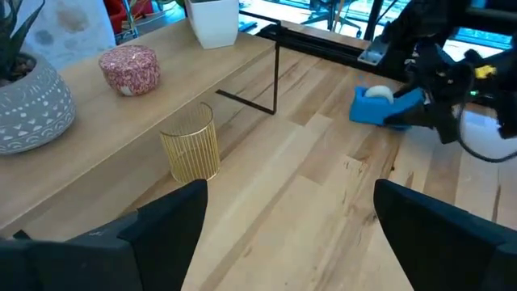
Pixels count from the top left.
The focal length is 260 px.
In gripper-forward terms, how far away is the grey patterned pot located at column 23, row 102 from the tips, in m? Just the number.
0.115
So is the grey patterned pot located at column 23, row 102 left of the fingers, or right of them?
left
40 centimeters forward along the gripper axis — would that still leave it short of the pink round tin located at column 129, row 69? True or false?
False.
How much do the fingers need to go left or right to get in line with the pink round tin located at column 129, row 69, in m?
left by 0.156
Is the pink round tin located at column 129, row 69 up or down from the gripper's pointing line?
up
